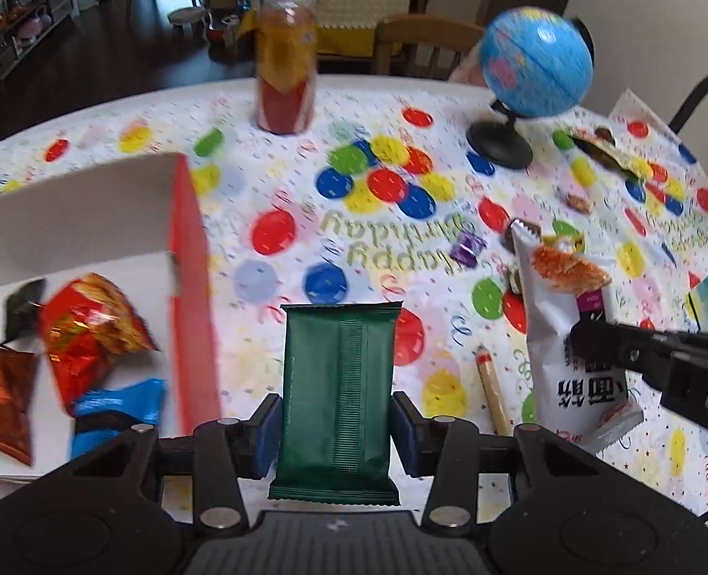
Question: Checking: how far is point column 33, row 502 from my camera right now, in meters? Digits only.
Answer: 0.046

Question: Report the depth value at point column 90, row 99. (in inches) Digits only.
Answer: 65.0

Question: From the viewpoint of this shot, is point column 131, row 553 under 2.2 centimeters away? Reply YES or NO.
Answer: NO

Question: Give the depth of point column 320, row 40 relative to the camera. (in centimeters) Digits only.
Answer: 165.2

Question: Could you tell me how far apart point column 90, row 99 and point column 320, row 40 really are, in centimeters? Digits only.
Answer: 132.1

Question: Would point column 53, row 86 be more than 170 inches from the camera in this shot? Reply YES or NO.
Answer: NO

